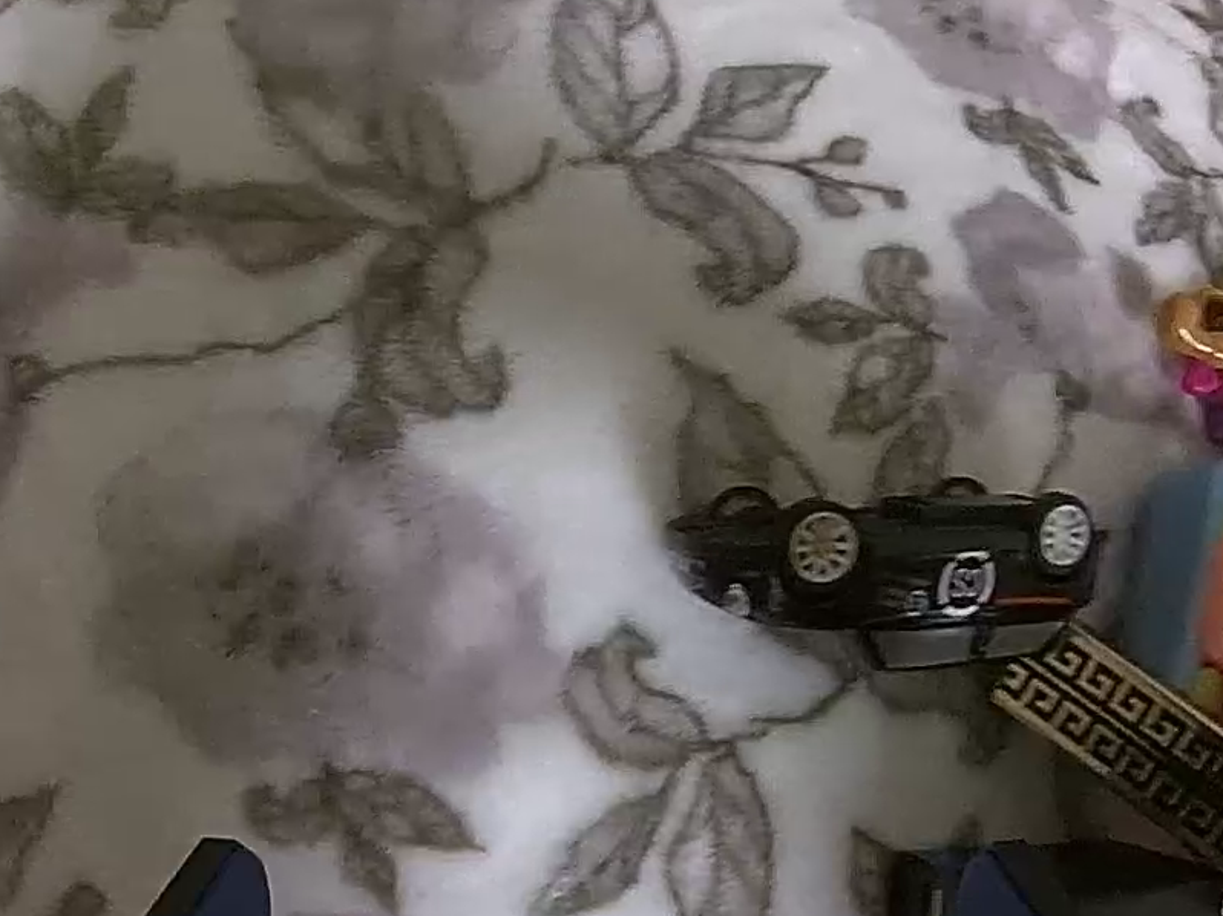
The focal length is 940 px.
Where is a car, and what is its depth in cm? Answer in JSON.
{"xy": [957, 575], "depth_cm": 13.4}
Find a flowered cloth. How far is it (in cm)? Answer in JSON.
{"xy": [121, 181], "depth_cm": 13.8}
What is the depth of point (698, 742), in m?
0.155
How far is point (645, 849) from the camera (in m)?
0.151
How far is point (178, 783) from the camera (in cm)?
13.6
